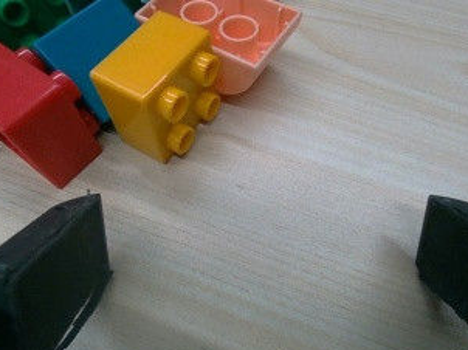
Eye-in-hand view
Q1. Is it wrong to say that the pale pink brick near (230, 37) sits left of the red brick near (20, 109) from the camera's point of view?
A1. yes

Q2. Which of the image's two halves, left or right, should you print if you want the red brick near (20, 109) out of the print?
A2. right

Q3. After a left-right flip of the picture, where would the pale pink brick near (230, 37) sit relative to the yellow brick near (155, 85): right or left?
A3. left

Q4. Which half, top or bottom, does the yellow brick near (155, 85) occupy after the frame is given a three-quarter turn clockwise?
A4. bottom

